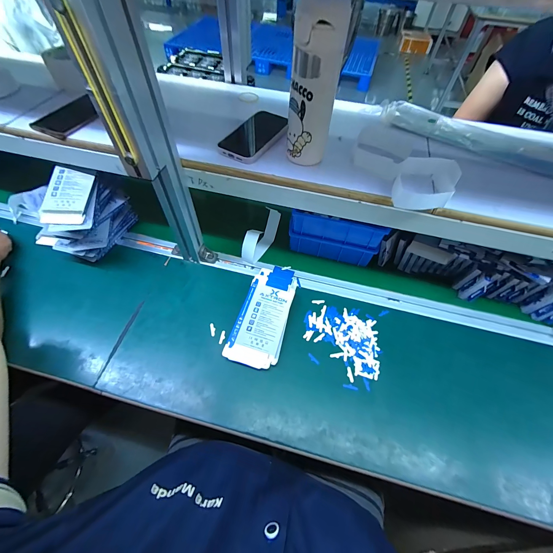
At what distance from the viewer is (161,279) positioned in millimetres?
591

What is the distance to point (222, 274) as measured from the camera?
58.9cm

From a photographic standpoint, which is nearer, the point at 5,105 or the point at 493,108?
the point at 5,105

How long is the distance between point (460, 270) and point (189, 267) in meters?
0.587

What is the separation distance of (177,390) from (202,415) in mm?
62

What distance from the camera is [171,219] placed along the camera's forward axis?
0.512m

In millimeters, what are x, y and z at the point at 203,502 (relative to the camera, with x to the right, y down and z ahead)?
(-65, 200, 239)

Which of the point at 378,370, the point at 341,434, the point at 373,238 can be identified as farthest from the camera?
the point at 373,238

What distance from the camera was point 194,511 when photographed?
22.6cm

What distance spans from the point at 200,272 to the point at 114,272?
0.198m

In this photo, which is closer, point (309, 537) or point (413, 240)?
point (309, 537)

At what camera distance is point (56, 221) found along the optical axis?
50.6 centimetres

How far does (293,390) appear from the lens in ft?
1.541

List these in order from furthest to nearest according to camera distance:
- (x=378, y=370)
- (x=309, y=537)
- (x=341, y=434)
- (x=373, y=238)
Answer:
1. (x=373, y=238)
2. (x=378, y=370)
3. (x=341, y=434)
4. (x=309, y=537)

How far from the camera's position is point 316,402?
462 mm

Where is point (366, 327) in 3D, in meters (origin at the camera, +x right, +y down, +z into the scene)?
(0.177, 0.101, 0.531)

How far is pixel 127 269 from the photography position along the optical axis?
61.0 centimetres

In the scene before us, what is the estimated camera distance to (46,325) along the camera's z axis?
532mm

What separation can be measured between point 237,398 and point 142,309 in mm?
266

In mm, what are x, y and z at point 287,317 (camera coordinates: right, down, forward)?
(22, 80, 526)

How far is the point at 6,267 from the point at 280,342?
24.48 inches

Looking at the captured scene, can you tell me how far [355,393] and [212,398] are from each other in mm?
249

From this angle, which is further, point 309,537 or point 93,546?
point 309,537
